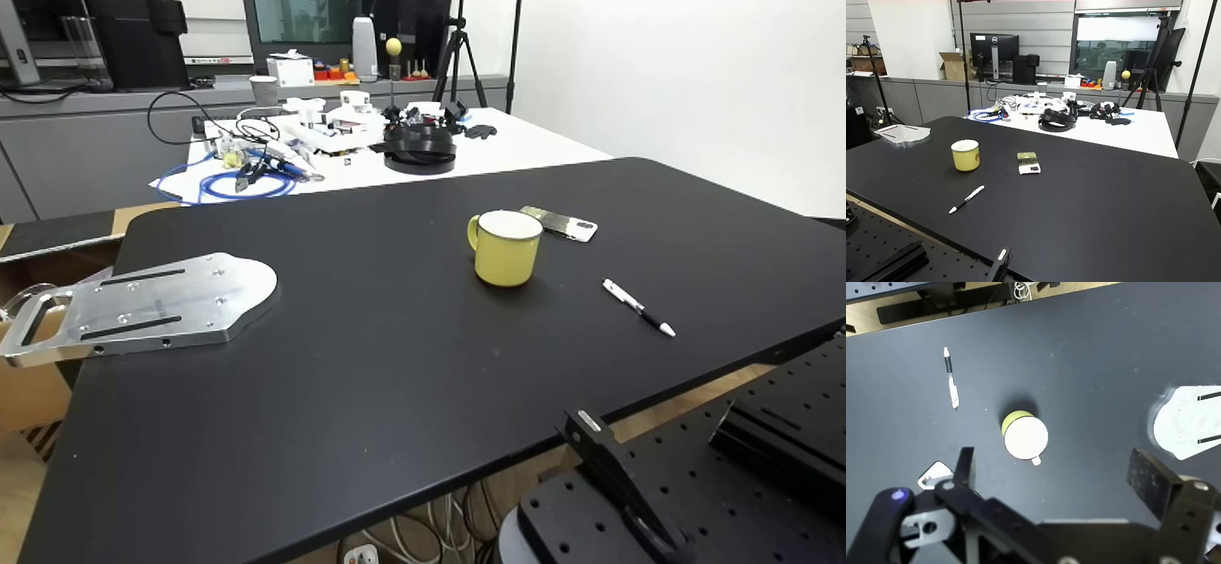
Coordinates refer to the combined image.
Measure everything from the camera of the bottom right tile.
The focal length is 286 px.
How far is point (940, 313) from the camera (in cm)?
134.4
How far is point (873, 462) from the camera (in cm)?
65.9
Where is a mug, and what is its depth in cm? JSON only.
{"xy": [1026, 437], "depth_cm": 59.1}
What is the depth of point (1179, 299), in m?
0.65
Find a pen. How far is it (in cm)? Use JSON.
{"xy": [951, 380], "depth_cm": 63.0}
